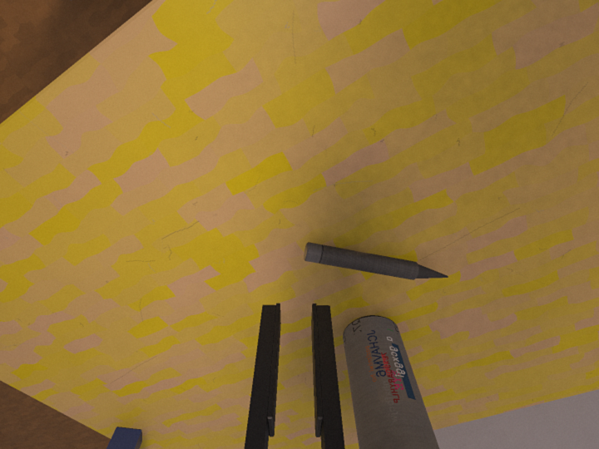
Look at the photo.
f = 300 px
The Euclidean distance from the can at pixel (384, 387) to the block at pixel (126, 438) measures 35.5 cm.
Measured from the camera, the closer of the can at pixel (384, 387) and the block at pixel (126, 438) is the can.
Seen from the camera, the marker at pixel (368, 262) lies at a depth of 23.0 cm.
The actual distance between point (527, 321) and the marker at pixel (368, 262) is close to 18.3 cm.
From the lens, point (225, 23) is about 16.1 cm away.
The vector from point (12, 425) to point (225, 23) has a length of 279.0 cm.
Of point (42, 443) and point (37, 66), the more remote from the camera is point (42, 443).
